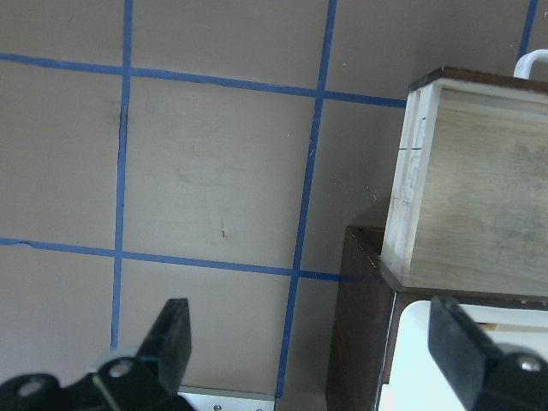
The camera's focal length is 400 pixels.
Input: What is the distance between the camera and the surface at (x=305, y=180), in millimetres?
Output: approx. 517 millimetres
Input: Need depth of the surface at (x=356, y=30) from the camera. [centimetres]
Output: approx. 48.2 centimetres
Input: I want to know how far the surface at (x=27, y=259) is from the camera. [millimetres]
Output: approx. 532 millimetres
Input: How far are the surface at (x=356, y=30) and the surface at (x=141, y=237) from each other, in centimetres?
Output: approx. 37.7 centimetres
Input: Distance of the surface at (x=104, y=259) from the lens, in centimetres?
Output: approx. 53.3 centimetres
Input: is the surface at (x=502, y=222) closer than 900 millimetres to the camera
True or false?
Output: true
